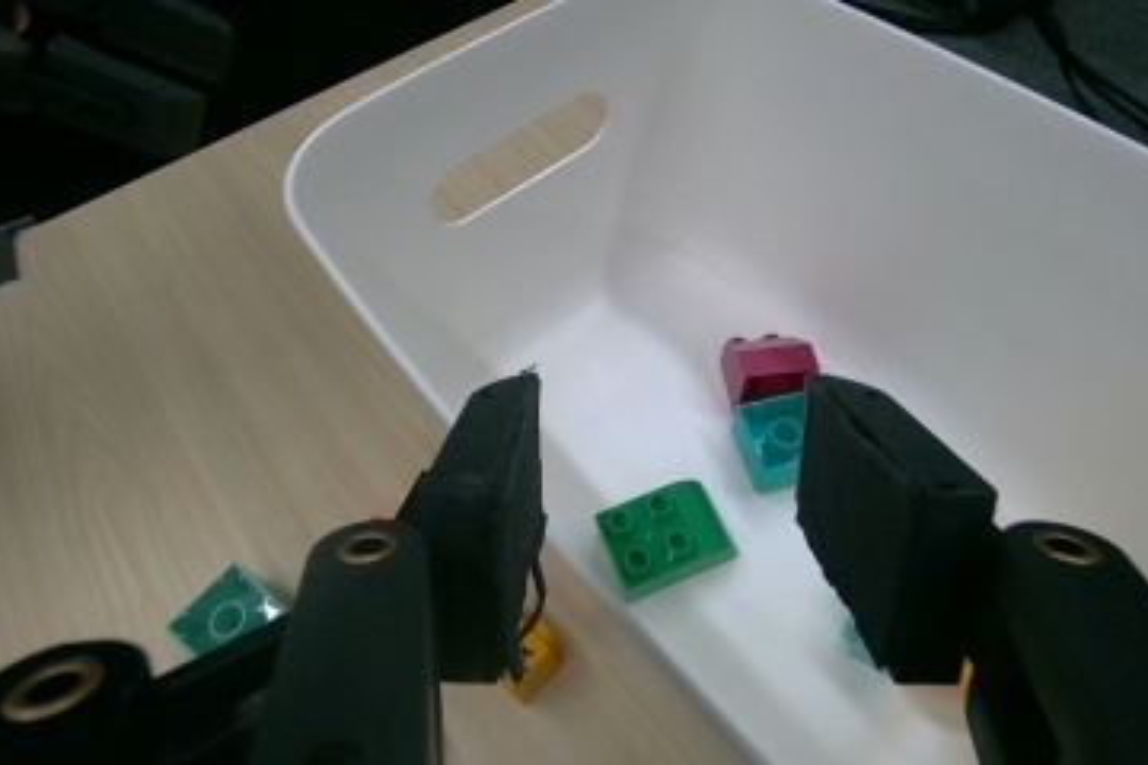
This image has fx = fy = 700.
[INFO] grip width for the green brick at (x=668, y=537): 43 millimeters
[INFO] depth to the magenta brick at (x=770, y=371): 282 millimeters
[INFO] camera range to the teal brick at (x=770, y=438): 274 millimeters
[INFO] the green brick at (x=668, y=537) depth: 257 millimeters
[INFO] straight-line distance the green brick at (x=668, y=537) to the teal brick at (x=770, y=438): 57 millimeters
